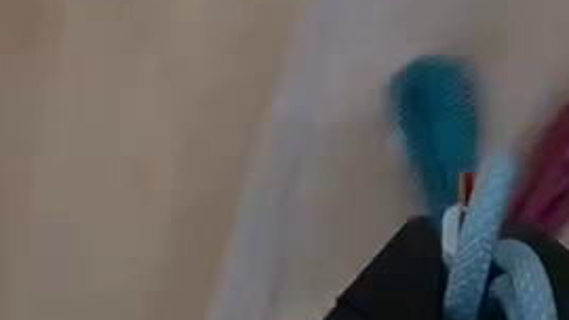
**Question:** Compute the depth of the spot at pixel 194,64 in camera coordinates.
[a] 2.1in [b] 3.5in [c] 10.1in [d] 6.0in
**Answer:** [c]

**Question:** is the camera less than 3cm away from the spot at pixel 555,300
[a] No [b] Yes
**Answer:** [a]

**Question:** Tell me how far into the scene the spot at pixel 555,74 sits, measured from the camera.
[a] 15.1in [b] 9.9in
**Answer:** [b]

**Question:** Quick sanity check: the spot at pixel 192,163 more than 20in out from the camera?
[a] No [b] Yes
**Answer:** [a]

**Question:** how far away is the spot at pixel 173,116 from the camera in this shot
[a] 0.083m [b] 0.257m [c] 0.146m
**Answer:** [b]

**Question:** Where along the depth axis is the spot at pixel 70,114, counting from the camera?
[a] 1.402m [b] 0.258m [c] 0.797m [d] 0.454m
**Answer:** [b]

